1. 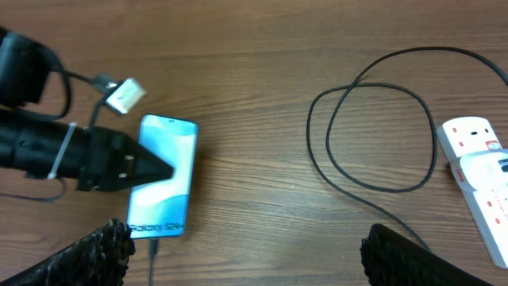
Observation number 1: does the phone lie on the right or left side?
Left

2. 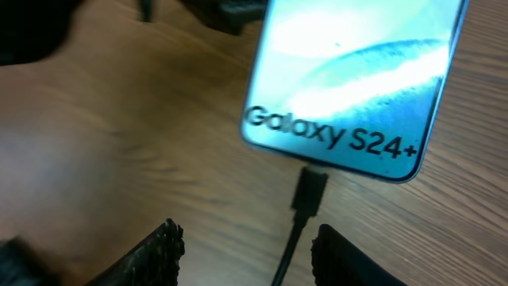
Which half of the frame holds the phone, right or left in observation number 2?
Right

